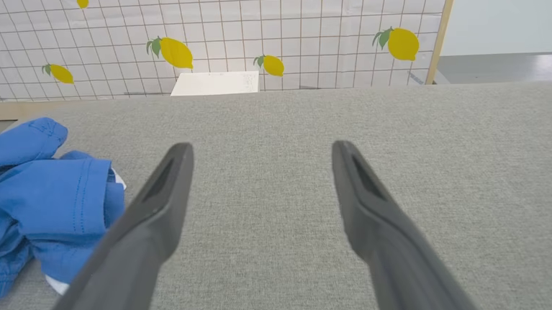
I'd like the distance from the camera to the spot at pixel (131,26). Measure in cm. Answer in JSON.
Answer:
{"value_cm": 84.4}
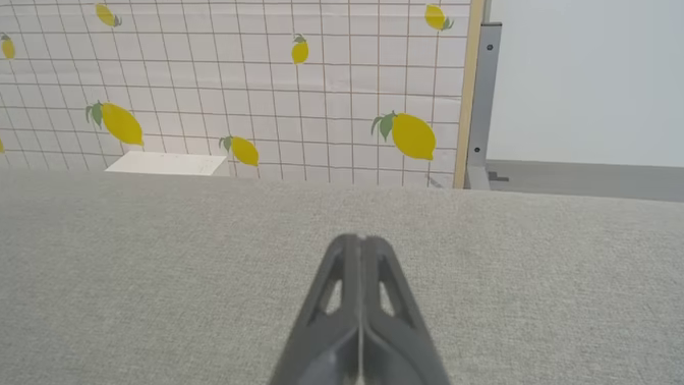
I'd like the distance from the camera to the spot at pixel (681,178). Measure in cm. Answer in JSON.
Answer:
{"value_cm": 104.5}
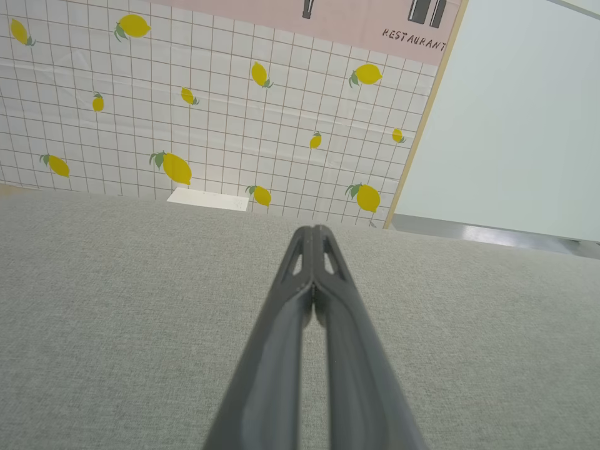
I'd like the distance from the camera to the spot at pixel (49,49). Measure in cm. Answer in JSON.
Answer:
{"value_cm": 71.2}
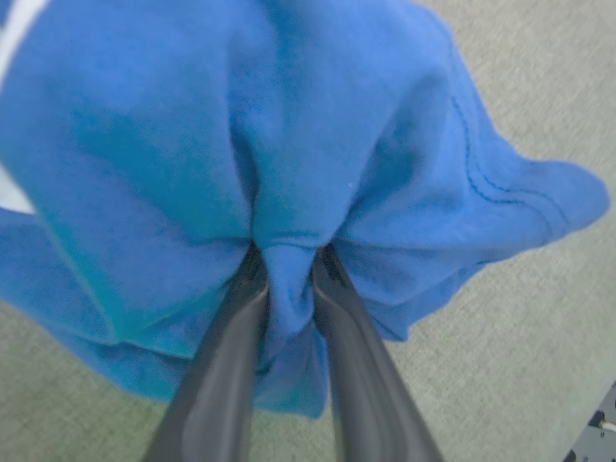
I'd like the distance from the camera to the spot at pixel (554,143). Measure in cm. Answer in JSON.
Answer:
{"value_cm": 15.6}
